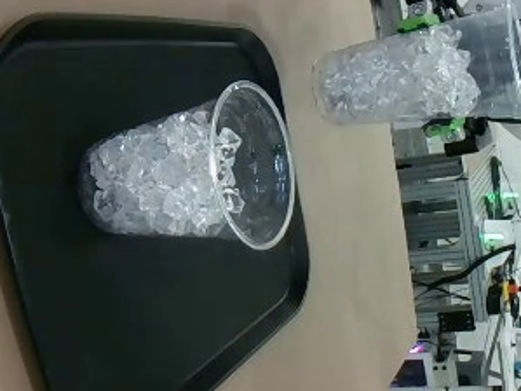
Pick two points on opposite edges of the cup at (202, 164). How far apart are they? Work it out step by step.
Physical size ≈ 12.6 cm
Edges: (82, 164), (291, 164)
Size in the image = 291 - 82 = 209 px
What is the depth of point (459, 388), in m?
3.007
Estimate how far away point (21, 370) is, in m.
0.302
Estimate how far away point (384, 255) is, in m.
0.884
